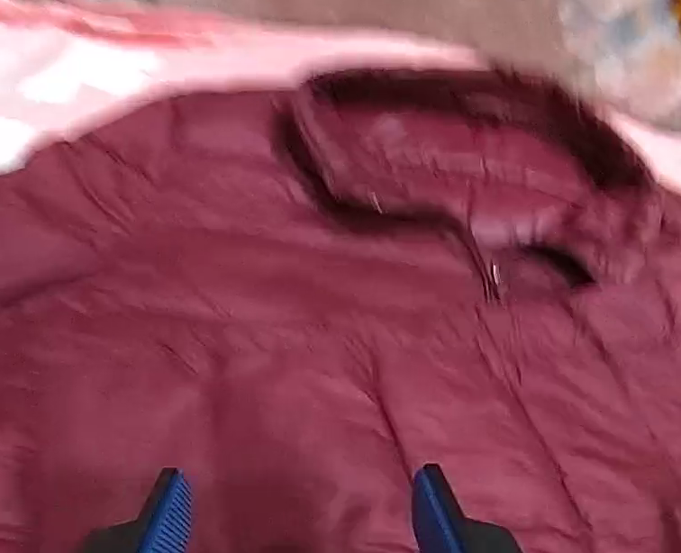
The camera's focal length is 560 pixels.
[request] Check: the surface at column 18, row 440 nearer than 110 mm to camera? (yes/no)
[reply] no
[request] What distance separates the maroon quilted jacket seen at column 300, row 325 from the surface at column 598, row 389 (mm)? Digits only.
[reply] 136
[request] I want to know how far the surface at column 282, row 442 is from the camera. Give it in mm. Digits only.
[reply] 189
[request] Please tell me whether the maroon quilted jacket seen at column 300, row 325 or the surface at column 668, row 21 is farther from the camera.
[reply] surface at column 668, row 21
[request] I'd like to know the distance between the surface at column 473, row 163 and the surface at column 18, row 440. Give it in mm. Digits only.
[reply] 286
